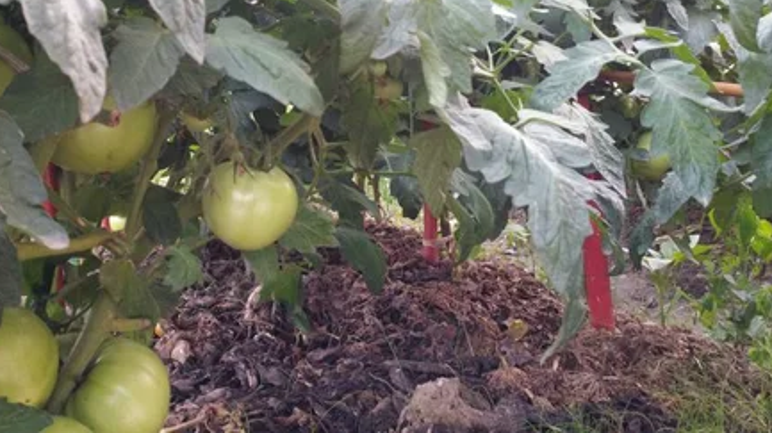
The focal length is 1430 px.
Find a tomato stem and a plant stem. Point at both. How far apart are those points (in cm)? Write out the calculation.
Tomato stem: at (84, 350), depth: about 101.4 cm
Plant stem: at (147, 175), depth: about 100.5 cm
Gap across the image: about 13.3 cm
Depth gap = 101.4 - 100.5 = 0.9 cm
Distance = sqrt(gap across the image^2 + depth gap^2) = sqrt(13.3^2 + 0.9^2) = 13.3 cm
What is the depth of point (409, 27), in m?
0.85
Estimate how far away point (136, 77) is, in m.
0.78
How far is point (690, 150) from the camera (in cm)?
115.8
